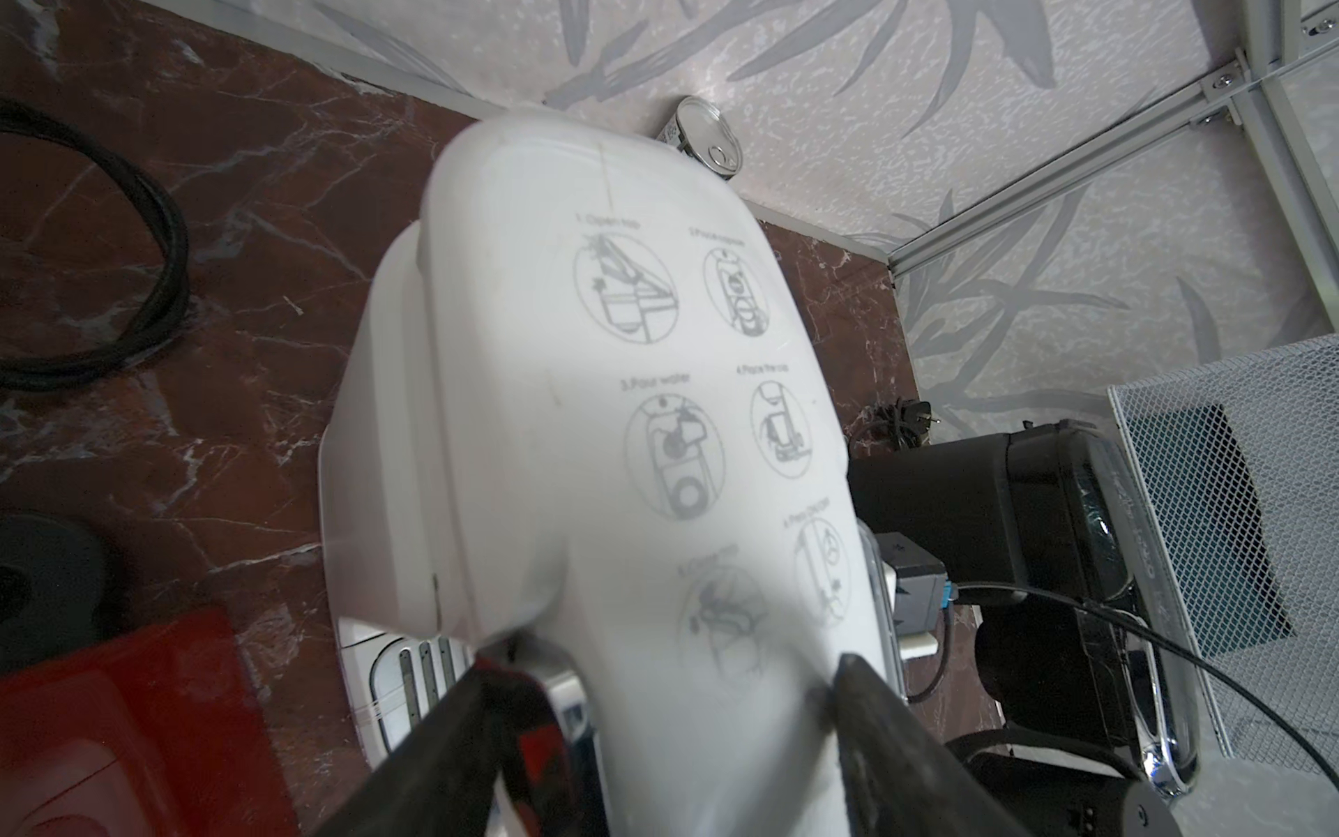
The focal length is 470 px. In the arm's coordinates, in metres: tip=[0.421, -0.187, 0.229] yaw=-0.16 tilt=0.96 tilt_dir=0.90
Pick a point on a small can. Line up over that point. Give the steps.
Small can: pixel (694, 132)
Going straight down, the gripper lands at: (666, 681)
Offset right in the picture ≈ 0.142 m
Offset up in the picture ≈ 0.371 m
Picture right, in the arm's axes = (cos(yaw), sin(yaw)) = (cos(-0.16), sin(-0.16)) = (0.987, -0.159)
Picture up, in the arm's axes = (-sin(yaw), cos(yaw)) = (0.159, 0.987)
Move = offset right × picture right + offset up × picture up = 0.142 × (0.987, -0.159) + 0.371 × (0.159, 0.987) = (0.199, 0.344) m
Target = tip + move = (0.421, -0.187) + (0.199, 0.344) = (0.620, 0.157) m
Length of the move = √(0.199² + 0.344²) = 0.397 m
Lined up before moving (within 0.02 m)? 0.397 ≥ 0.02, so no
